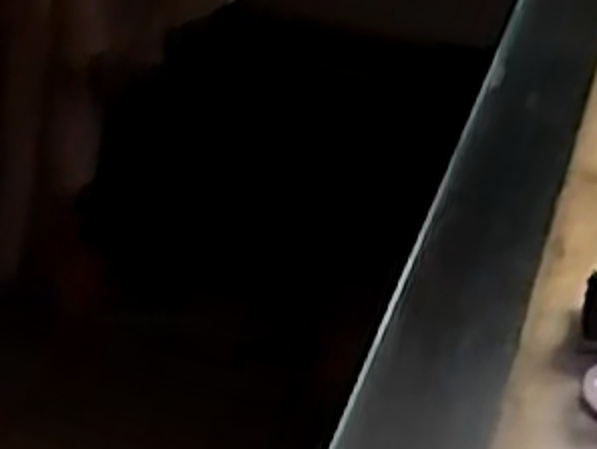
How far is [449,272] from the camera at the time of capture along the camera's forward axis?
776mm

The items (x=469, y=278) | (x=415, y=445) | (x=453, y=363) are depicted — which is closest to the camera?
(x=415, y=445)

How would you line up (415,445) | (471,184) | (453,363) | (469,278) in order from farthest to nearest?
(471,184)
(469,278)
(453,363)
(415,445)

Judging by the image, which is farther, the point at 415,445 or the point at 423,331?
the point at 423,331

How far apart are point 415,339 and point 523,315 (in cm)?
6.7

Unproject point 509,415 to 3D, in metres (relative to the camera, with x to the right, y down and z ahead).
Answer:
(0.109, 0.099, 0.666)

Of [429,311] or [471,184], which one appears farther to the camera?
[471,184]

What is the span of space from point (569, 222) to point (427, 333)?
0.515 ft

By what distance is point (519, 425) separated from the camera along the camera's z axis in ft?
2.17

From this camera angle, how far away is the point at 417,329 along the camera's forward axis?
72.1cm

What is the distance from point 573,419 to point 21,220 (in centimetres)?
127.6

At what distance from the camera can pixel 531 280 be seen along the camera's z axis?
2.497 feet

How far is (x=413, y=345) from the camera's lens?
2.324 feet

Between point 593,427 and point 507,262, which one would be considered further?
point 507,262

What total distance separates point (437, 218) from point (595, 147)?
0.14 m

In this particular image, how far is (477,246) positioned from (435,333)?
0.10 m

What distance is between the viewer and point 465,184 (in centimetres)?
88.8

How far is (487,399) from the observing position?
672mm

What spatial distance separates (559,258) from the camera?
2.562ft

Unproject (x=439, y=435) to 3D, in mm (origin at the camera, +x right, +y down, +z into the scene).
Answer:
(69, 104, 633)

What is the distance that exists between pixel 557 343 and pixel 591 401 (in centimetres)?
5.4

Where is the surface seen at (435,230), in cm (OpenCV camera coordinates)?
(8.8, 0.4, 83.3)

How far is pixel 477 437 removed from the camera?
641mm
